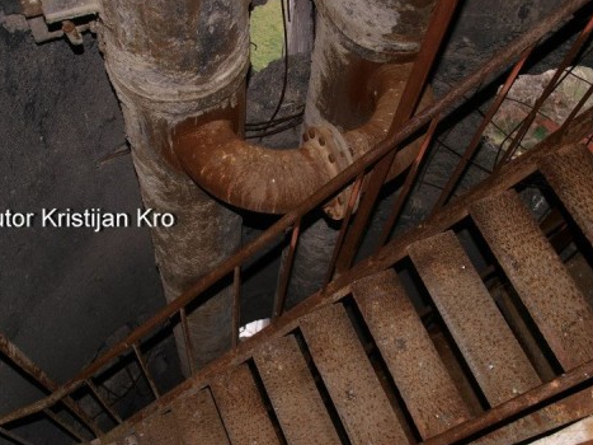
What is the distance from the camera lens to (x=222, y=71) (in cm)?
336

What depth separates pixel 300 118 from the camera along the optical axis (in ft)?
18.3

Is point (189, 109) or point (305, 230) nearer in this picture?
point (189, 109)

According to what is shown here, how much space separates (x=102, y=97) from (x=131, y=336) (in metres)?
1.62

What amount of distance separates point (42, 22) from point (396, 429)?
3.11 metres

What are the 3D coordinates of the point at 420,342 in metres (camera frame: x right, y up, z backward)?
(0.75, -0.73, -3.94)

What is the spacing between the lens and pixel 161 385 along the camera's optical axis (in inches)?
319

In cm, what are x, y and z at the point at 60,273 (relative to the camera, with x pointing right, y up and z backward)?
(-193, -42, -519)

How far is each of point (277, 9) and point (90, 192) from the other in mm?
9772

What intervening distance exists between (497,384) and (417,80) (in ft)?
5.79

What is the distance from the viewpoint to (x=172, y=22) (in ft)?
9.68

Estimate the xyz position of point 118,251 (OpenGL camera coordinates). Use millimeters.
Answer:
(-1583, -254, -5693)

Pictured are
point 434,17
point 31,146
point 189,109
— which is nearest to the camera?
point 434,17

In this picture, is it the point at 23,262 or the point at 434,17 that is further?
the point at 23,262

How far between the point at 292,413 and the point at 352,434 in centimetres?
49

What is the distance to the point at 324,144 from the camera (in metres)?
3.50

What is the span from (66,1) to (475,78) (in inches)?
76.9

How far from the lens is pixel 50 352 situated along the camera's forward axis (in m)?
5.70

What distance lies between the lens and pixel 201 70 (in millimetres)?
3257

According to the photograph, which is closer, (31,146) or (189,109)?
(189,109)

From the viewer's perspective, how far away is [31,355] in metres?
5.42

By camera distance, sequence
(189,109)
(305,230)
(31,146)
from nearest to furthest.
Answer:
(189,109) < (31,146) < (305,230)

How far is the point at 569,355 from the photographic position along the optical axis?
3.48m
